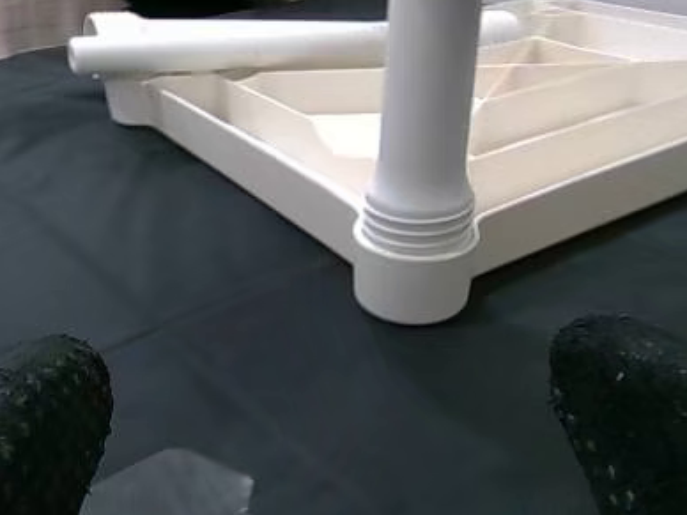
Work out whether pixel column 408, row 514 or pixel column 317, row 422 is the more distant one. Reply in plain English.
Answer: Between pixel column 317, row 422 and pixel column 408, row 514, the one that lies farther from the camera is pixel column 317, row 422.
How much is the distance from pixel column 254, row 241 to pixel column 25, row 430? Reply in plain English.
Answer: The real-world distance between pixel column 254, row 241 and pixel column 25, row 430 is approximately 287 millimeters.
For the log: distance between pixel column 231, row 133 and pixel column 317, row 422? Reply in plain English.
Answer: The real-world distance between pixel column 231, row 133 and pixel column 317, row 422 is approximately 197 millimeters.
